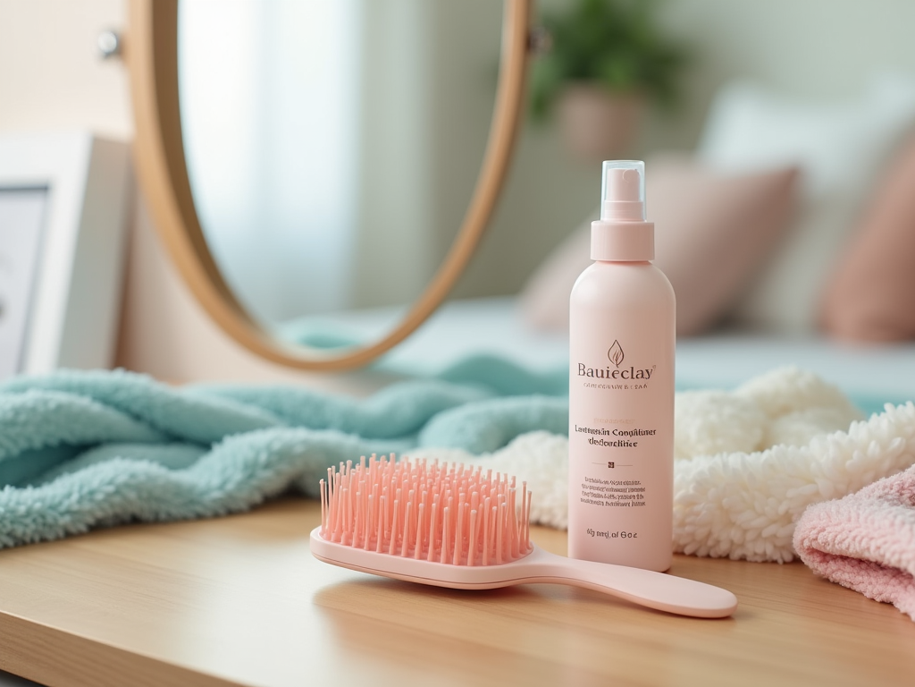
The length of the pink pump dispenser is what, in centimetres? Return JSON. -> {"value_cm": 18.1}
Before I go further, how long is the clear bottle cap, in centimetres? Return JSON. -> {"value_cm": 2.8}
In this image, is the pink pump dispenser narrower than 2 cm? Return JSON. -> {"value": false}
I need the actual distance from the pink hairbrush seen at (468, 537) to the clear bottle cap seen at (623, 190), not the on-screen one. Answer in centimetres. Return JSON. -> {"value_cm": 17.0}
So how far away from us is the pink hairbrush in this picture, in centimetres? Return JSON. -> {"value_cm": 68.1}
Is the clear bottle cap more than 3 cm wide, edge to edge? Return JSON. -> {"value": false}
